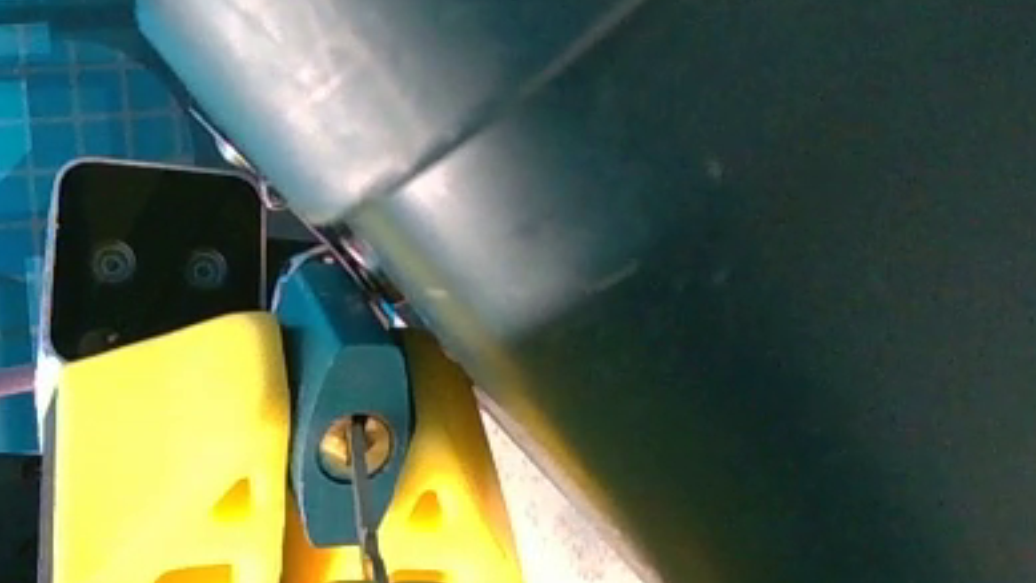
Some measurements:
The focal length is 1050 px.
**Question:** Can u tell how long the small blue padlock is
Use centimetres.
**Answer:** 3.4 cm

**Question:** width of the small blue padlock? Use centimetres.
**Answer:** 1.2 cm

**Question:** From the small blue padlock located at (342, 389), how far is the brass keyhole located at (352, 443)? Use centimetres.
**Answer:** 0.6 cm

